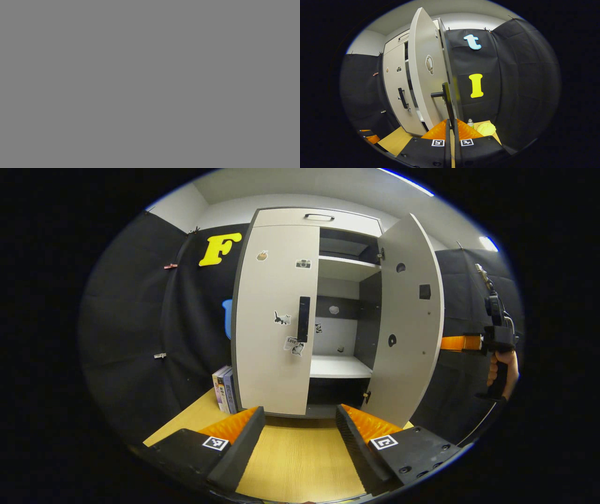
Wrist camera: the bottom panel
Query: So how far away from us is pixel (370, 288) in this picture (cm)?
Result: 56.2 centimeters
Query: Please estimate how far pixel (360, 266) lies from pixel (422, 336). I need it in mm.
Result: 367 millimeters
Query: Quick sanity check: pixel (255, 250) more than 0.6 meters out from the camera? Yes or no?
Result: no
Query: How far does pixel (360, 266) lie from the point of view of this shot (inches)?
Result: 18.2 inches
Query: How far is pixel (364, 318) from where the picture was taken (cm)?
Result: 64.7 centimeters
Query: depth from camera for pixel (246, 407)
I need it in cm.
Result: 51.6 centimeters
